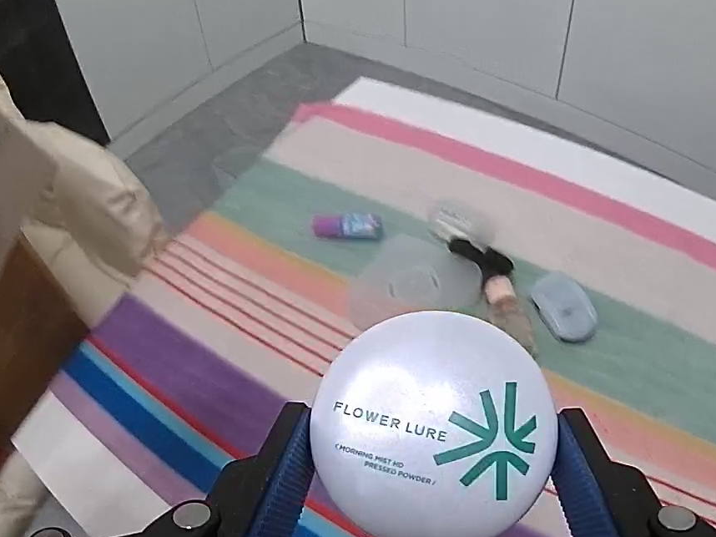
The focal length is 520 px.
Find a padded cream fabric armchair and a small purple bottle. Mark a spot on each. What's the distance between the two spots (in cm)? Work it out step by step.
Padded cream fabric armchair: at (93, 230), depth ≈ 42.7 cm
Small purple bottle: at (335, 226), depth ≈ 41.6 cm
Difference in the image plane ≈ 25.2 cm
Depth difference = 42.7 - 41.6 = 1.1 cm
Distance = √(difference in the image plane² + depth difference²) = √(25.2² + 1.1²) = 25.2 cm
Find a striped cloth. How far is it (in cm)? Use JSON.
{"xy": [692, 382], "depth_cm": 34.5}
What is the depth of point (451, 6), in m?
1.168
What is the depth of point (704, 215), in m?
0.450
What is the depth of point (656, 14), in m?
0.887
